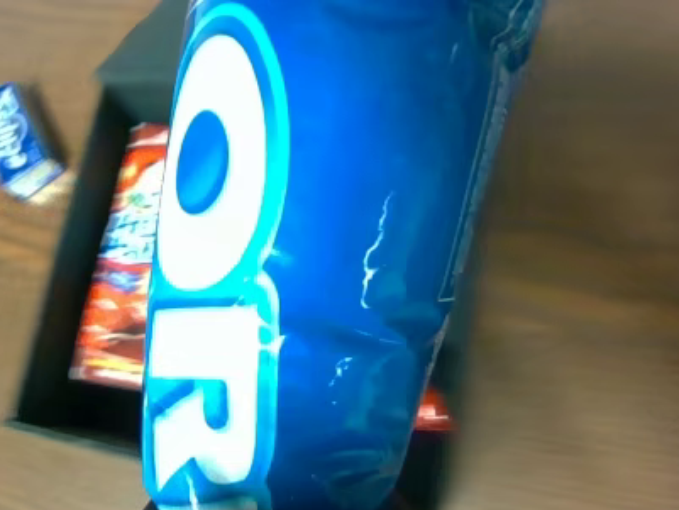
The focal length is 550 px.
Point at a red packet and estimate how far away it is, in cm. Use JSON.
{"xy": [107, 363], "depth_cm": 27.1}
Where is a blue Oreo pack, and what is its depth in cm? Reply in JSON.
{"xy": [21, 153], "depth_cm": 36.1}
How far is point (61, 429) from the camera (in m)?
0.261
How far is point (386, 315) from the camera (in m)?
0.062
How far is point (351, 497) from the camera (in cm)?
6.5
